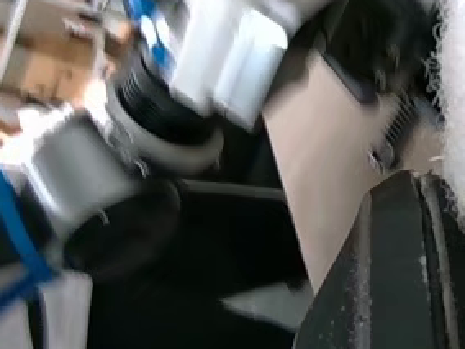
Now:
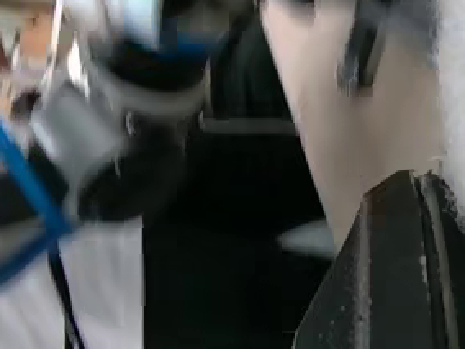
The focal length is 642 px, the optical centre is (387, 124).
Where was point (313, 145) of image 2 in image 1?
[316, 222]
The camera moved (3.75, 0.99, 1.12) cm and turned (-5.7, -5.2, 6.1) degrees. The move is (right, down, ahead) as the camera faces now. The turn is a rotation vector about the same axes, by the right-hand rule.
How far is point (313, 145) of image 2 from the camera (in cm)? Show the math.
In image 1: (316, 222)
Lens distortion: small
Corrected for the turn = (316, 222) rotated by (5.7, 5.2, -6.1) degrees = (382, 161)
Shift in x = 382 − 313 = 69 px
Pixels from centre = 382 − 387 = -5 px
Depth = (focal length × move right − pixels from centre × move ahead) ÷ shift = (642 × 3.75 − (-5) × 1.12) ÷ 69 = (2407.5 − (-5.6)) ÷ 69 = 2413.1 ÷ 69 = 35.0 cm
